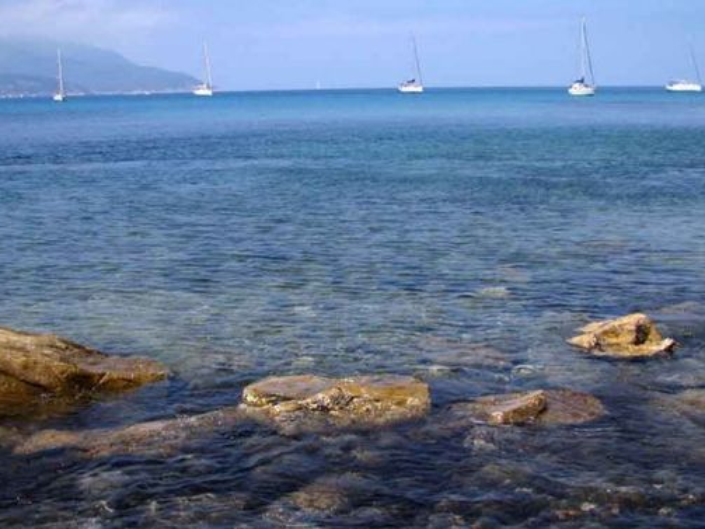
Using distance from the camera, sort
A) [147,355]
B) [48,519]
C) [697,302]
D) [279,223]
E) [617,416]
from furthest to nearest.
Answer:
1. [279,223]
2. [697,302]
3. [147,355]
4. [617,416]
5. [48,519]

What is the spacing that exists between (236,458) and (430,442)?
3671 millimetres

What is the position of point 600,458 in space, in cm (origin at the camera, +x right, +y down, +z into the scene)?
(450, 351, 1559)

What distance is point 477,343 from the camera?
22973mm

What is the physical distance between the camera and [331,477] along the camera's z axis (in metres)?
14.9

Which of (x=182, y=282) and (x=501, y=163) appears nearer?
(x=182, y=282)

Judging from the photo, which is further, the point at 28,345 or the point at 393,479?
the point at 28,345

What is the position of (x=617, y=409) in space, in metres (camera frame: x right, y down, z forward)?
(5.57, 3.04, 18.07)

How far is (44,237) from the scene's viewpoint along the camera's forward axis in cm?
4043

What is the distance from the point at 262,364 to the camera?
21.6 metres

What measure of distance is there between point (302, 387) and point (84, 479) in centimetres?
514

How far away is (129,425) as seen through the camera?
17650 millimetres

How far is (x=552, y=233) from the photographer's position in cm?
3940

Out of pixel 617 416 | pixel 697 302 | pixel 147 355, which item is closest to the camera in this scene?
pixel 617 416

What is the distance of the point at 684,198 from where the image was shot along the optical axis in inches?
1988

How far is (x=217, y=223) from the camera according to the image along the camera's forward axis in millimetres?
43979

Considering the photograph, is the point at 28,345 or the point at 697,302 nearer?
the point at 28,345

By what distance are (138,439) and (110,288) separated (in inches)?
555

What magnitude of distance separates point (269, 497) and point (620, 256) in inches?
915

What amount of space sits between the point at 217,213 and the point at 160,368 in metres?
27.0

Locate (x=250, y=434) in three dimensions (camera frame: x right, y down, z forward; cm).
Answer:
(-201, 334, 1704)

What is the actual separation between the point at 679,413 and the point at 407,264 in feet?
54.0

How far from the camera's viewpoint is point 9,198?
55041mm
